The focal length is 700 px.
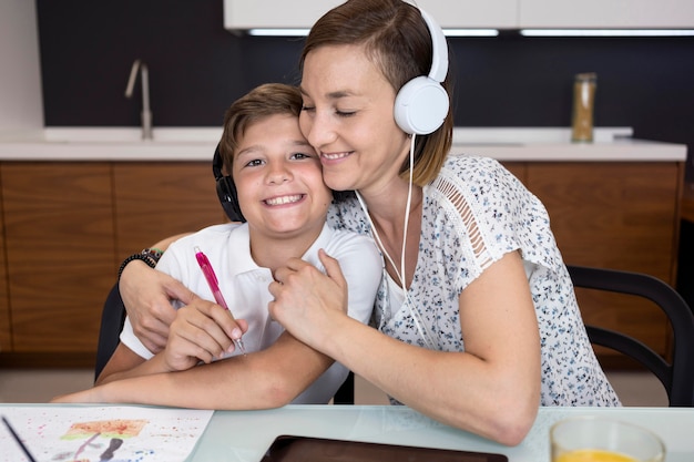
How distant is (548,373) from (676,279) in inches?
85.5

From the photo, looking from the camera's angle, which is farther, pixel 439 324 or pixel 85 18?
pixel 85 18

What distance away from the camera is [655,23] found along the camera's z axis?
2.90 metres

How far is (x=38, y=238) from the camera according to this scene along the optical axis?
9.19ft

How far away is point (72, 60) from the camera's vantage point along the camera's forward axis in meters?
3.31

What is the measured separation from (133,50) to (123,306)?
91.9 inches

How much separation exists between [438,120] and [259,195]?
334mm

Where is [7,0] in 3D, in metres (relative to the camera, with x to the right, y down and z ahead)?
(-1.46, -0.99, 3.01)

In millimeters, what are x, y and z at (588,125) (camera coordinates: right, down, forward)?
(1087, -475, 3162)

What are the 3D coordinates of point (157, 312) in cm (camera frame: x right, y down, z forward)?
(-31, 14, 116)

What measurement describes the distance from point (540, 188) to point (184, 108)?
5.56ft

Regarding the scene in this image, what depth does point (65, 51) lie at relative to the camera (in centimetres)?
331

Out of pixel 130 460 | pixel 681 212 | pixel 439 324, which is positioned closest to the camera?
pixel 130 460

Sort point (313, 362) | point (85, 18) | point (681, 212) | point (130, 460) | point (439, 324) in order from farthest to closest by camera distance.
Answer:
point (85, 18)
point (681, 212)
point (439, 324)
point (313, 362)
point (130, 460)

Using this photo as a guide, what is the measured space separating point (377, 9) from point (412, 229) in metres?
0.38

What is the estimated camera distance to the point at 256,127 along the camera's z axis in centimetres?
125

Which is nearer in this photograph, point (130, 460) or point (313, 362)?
point (130, 460)

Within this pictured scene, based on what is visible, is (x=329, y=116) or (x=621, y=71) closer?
(x=329, y=116)

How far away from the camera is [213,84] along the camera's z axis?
3324 millimetres

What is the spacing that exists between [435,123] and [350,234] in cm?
30

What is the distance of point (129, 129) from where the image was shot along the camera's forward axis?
11.0 ft

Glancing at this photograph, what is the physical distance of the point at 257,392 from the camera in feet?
3.04

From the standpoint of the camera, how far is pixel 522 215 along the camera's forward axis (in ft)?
3.74
